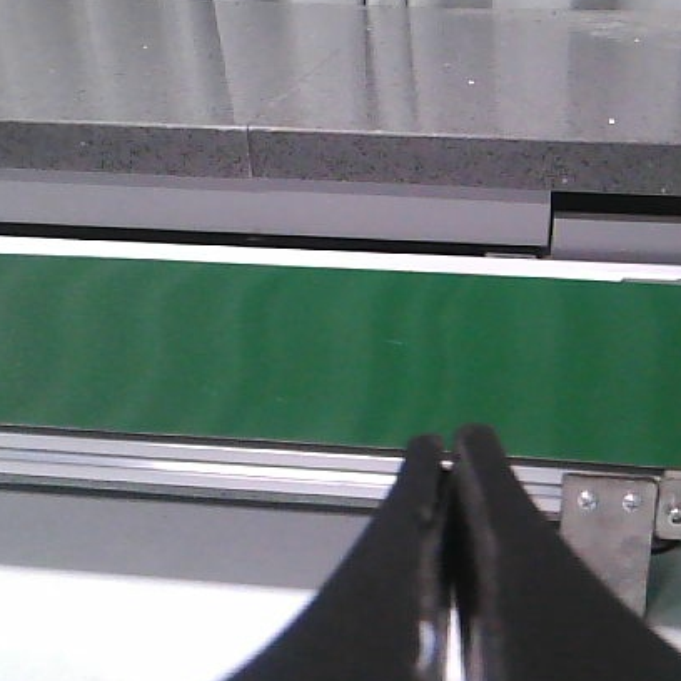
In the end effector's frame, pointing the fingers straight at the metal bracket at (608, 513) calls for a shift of 6 cm right and 12 cm down.
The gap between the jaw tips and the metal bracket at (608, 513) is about 20 cm.
